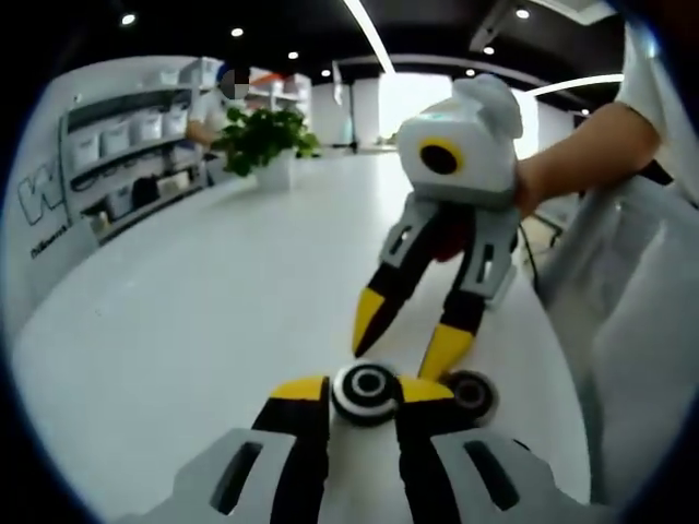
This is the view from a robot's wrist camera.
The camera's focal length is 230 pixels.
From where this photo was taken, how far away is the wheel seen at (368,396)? 0.114 meters
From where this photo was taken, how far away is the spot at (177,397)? 0.117 meters
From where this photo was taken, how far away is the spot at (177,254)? 0.331 meters
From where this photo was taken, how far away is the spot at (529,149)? 3.516 meters
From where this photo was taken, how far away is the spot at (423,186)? 0.145 meters
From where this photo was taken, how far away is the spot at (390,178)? 0.754 meters
